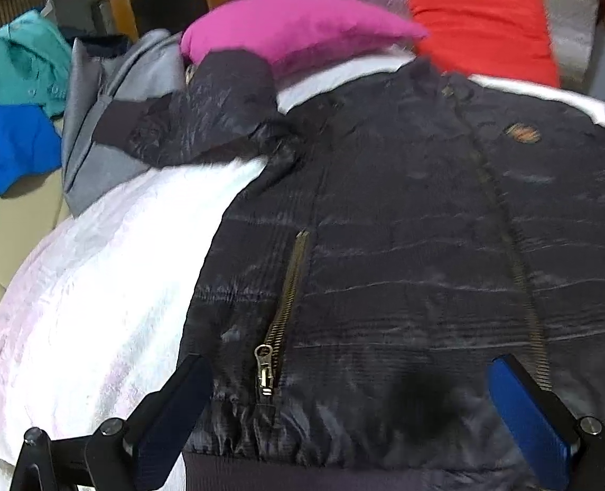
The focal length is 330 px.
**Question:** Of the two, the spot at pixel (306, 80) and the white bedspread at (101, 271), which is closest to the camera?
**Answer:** white bedspread at (101, 271)

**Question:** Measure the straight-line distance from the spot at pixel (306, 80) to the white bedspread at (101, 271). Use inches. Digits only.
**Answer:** 18.4

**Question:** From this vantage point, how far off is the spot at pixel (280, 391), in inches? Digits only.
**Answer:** 7.3

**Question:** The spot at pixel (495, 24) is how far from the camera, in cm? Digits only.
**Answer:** 59.3

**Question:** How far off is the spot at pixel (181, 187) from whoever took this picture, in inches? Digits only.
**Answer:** 17.3

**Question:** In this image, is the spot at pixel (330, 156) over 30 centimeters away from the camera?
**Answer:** Yes.

